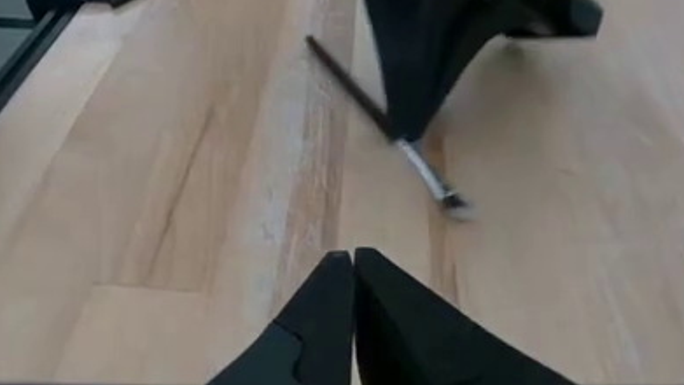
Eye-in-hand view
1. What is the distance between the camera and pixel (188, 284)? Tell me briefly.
The camera is separated from pixel (188, 284) by 22.3 centimetres.
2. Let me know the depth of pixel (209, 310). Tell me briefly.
In camera coordinates, pixel (209, 310) has a depth of 21.6 centimetres.
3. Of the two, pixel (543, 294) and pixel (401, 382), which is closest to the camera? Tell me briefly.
In the depth comparison of pixel (543, 294) and pixel (401, 382), the closer one is pixel (401, 382).
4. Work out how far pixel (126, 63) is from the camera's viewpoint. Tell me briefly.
Measured from the camera, pixel (126, 63) is 32.6 centimetres away.
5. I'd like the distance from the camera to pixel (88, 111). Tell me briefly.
The depth of pixel (88, 111) is 29.6 centimetres.
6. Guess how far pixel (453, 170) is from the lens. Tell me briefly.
Pixel (453, 170) appears at a camera distance of 27.2 centimetres.
